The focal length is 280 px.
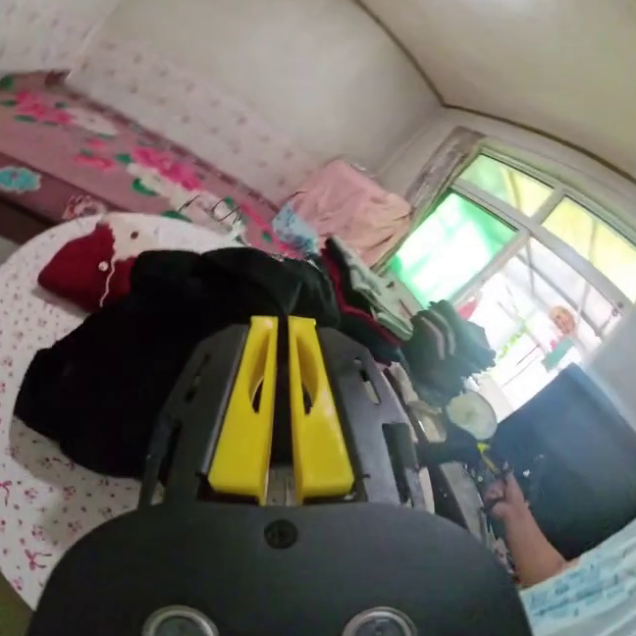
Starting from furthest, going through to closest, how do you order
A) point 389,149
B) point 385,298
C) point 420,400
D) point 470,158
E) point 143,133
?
point 389,149
point 470,158
point 143,133
point 420,400
point 385,298

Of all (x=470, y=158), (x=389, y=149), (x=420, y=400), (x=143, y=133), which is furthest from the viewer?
(x=389, y=149)

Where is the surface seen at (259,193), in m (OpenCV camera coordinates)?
(-0.529, -1.174, 2.410)

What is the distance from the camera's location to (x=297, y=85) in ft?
6.208

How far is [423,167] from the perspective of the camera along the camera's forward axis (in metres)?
2.205

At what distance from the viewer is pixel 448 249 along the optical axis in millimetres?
2118

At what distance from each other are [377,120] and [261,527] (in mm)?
3049

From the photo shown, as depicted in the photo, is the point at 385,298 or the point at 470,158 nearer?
the point at 385,298

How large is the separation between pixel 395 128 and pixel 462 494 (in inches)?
117.85

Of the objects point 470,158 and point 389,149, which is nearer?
point 470,158

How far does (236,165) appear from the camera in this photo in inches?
85.74

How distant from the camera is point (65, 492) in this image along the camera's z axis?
18.0 cm

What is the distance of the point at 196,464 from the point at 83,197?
0.965 metres

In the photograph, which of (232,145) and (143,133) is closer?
(143,133)

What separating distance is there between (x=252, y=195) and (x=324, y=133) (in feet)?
2.981

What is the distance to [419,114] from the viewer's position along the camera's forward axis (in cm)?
234.9

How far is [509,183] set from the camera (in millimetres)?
1844

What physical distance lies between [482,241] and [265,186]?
1930 mm

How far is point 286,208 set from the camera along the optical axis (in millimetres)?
2161

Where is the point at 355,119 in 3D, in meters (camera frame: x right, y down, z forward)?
(0.408, -1.874, 2.232)

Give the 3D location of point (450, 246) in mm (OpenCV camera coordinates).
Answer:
(1099, -576, 2102)

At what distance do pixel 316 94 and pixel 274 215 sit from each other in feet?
3.936

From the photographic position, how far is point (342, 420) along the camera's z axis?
0.078 metres
